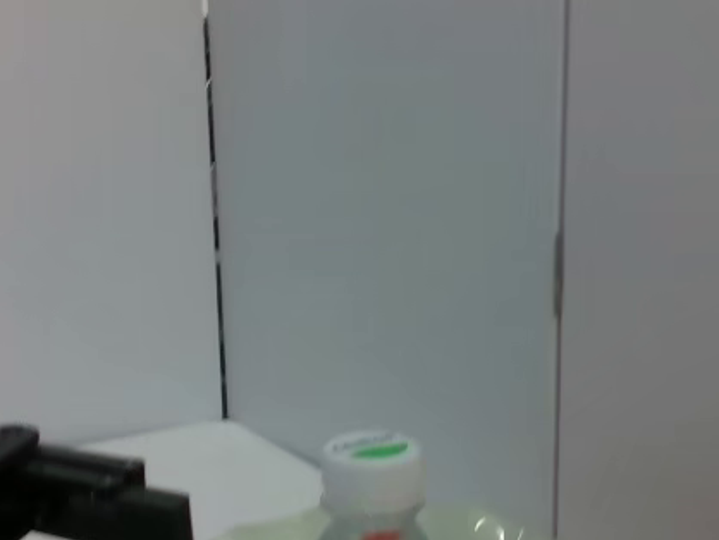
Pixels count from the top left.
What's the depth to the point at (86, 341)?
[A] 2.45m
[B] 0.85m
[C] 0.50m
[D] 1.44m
B
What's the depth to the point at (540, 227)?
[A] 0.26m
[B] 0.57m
B
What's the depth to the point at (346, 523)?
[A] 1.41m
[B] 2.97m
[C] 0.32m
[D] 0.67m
C
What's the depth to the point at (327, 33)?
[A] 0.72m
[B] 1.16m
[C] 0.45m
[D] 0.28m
A
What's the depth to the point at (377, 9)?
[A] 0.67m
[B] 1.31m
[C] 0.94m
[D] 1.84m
A
